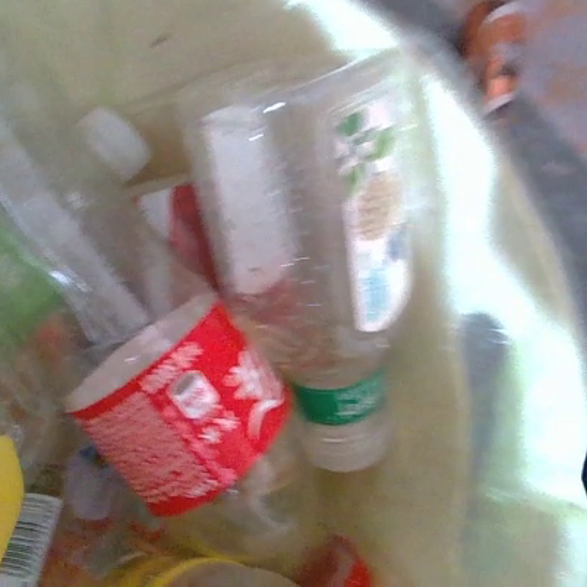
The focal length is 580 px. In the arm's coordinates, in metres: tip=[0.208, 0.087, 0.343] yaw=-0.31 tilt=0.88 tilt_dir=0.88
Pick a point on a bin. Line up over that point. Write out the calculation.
Bin: at (499, 324)
Going straight down, the gripper lands at: (184, 448)
Offset right in the image ≈ 0.100 m
Offset up in the image ≈ 0.038 m
Image right, in the arm's axes = (cos(yaw), sin(yaw)) = (cos(-0.31), sin(-0.31)) = (0.952, -0.305)
Image up, in the arm's axes = (-sin(yaw), cos(yaw)) = (0.305, 0.952)
Move = offset right · image right + offset up · image up = 0.100 · (0.952, -0.305) + 0.038 · (0.305, 0.952) = (0.107, 0.006) m
New position = tip + move = (0.208, 0.087) + (0.107, 0.006) = (0.315, 0.093) m
Distance to move = √(0.107² + 0.006²) = 0.107 m
Already lined up (within 0.02 m)? 0.107 ≥ 0.02, so no
